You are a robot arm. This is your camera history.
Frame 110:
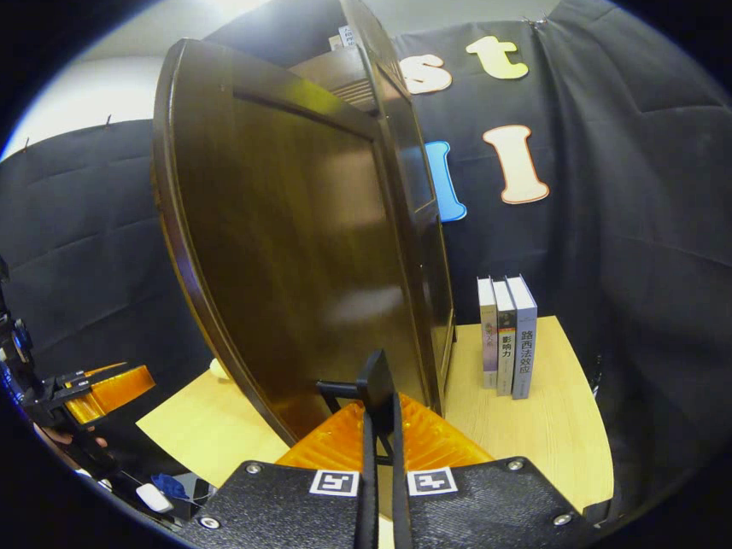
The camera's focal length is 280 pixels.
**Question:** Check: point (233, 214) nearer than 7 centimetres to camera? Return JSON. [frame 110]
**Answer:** {"result": false}

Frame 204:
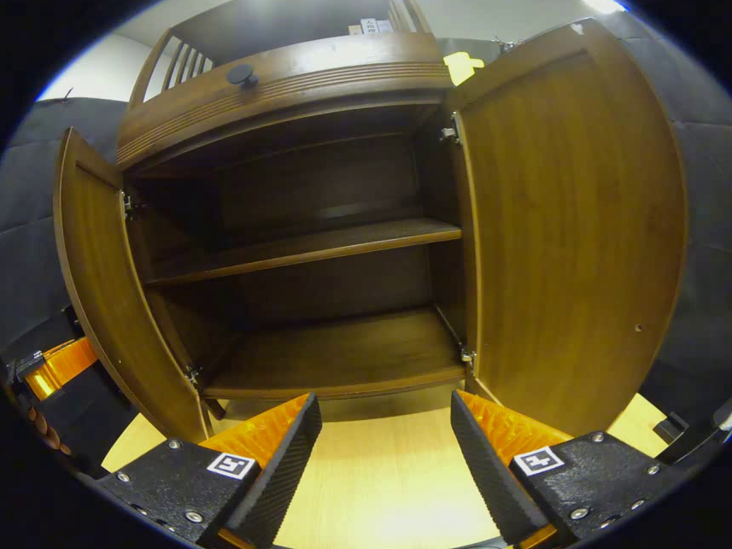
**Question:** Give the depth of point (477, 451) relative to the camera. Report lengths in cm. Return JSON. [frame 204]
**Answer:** {"result_cm": 8.6}

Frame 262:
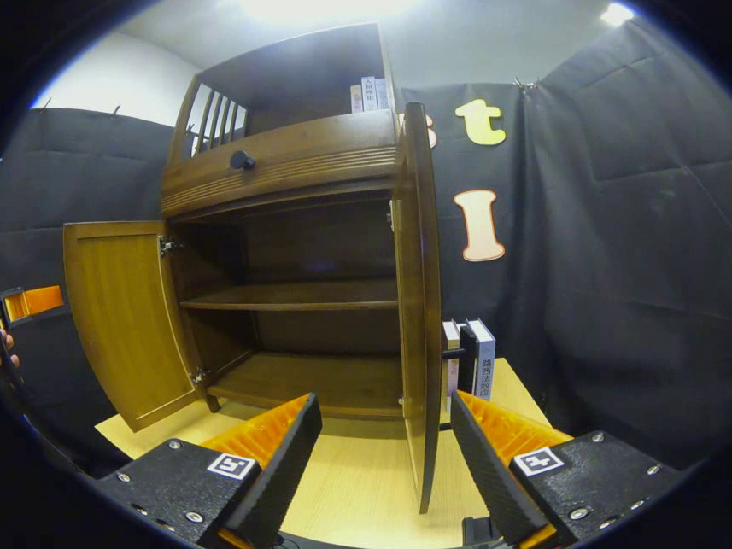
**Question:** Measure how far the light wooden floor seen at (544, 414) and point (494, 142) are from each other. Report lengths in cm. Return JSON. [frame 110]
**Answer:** {"result_cm": 90.4}

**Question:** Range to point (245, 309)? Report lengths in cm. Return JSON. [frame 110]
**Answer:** {"result_cm": 11.8}

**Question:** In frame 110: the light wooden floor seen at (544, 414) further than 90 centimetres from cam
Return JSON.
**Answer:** {"result": false}

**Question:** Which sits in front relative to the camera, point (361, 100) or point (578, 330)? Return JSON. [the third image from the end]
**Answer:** {"result": "point (361, 100)"}

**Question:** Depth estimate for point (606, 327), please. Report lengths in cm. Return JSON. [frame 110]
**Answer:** {"result_cm": 62.7}

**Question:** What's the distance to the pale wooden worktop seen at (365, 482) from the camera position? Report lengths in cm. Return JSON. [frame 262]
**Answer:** {"result_cm": 37.2}

